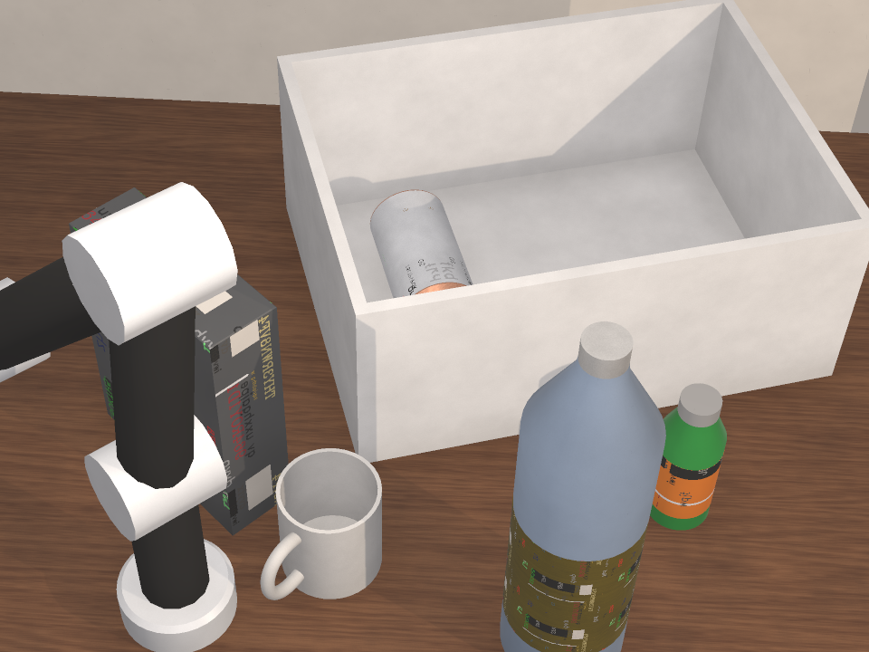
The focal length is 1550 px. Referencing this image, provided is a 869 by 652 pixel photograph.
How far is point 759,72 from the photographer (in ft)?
4.258

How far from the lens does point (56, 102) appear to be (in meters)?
1.497

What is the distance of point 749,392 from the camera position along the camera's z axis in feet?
4.161

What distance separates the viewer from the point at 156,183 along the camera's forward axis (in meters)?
1.423

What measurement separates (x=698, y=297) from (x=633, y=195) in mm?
276

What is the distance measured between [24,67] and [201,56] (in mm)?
192

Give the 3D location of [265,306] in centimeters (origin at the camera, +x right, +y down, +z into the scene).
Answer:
(-11.2, -1.3, 103.2)

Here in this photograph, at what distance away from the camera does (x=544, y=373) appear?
3.887ft

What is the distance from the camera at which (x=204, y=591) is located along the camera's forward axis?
1.083m

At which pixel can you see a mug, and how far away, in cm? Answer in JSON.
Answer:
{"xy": [326, 504], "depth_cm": 116.0}

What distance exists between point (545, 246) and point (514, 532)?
42.9 cm

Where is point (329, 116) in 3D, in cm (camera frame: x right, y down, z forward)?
(-9.0, -17.9, 132.6)

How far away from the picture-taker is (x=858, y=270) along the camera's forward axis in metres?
1.190

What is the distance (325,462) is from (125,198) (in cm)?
23.6

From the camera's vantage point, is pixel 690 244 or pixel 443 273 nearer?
pixel 443 273

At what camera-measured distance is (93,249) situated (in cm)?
77.8

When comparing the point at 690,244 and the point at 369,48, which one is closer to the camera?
the point at 369,48

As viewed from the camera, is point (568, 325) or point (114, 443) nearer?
point (114, 443)
